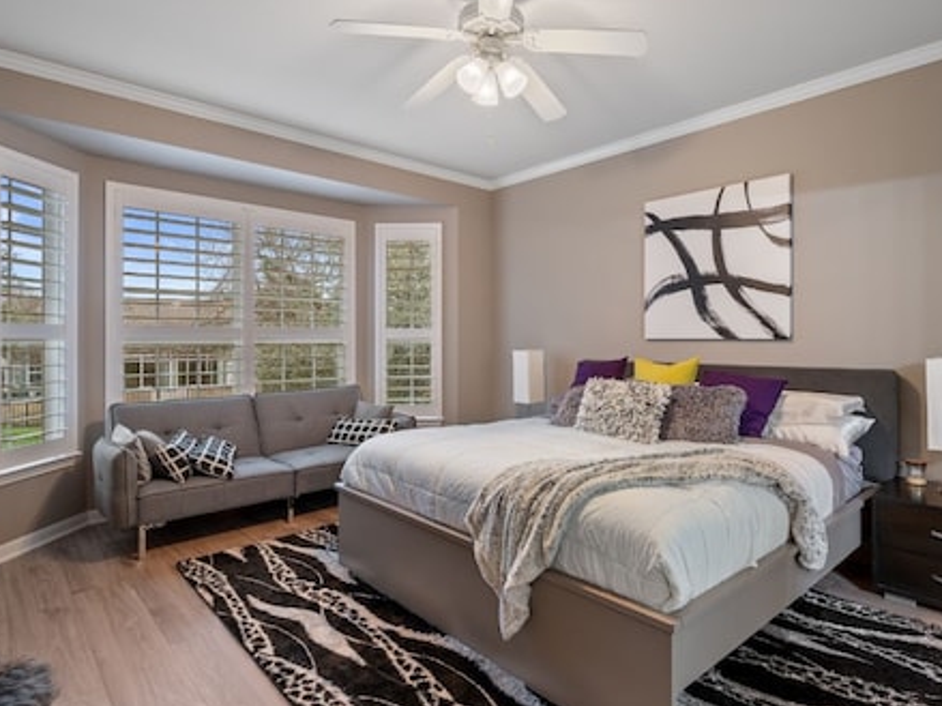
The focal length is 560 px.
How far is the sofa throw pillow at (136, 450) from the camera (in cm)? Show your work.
Edges: (114, 425), (151, 480)
True size ≈ 39.2 cm
Size in the image = √((151 - 114)² + (480 - 425)²) = 66 px
Depth = focal length · true size / size in the image = 560 · 39.2 / 66 = 332.6 cm
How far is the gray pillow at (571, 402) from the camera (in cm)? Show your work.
Edges: (587, 382), (552, 424)
True size ≈ 35.9 cm
Size in the image = √((587 - 552)² + (424 - 382)²) = 55 px
Depth = focal length · true size / size in the image = 560 · 35.9 / 55 = 365.5 cm
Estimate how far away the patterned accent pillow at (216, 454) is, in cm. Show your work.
Edges: (190, 457), (236, 457)
True size ≈ 29.6 cm
Size in the image = 236 - 190 = 46 px
Depth = focal length · true size / size in the image = 560 · 29.6 / 46 = 360.3 cm
